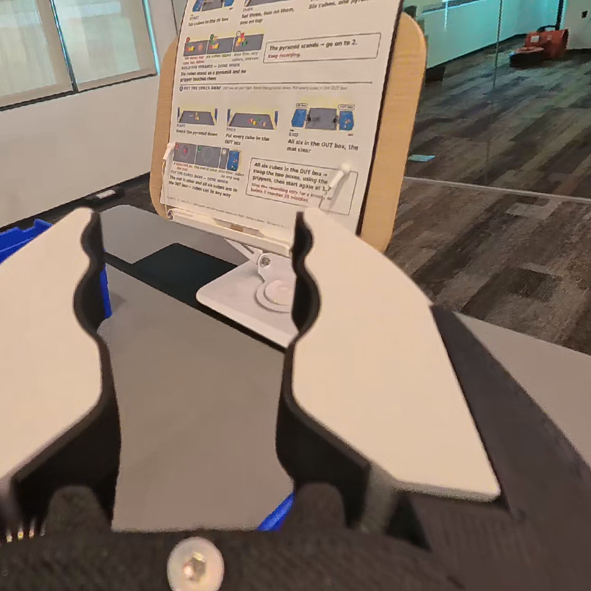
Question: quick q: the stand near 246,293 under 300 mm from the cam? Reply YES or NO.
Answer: NO

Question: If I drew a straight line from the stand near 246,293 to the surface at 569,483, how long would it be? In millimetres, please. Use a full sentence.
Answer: The surface at 569,483 lies at a distance from the stand near 246,293 of about 599 mm.

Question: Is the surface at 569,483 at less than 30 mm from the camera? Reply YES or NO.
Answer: NO

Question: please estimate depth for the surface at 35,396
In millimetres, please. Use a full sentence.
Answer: From the viewpoint of this photo, the surface at 35,396 is 69 mm away.

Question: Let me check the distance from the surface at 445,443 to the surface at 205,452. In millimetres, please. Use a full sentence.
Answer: Measured in 3D, the distance from the surface at 445,443 to the surface at 205,452 is 406 mm.

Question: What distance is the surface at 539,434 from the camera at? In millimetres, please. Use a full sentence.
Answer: The scene depth at the surface at 539,434 is 80 mm.

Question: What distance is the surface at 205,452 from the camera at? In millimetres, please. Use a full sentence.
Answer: In camera coordinates, the surface at 205,452 has a depth of 448 mm.

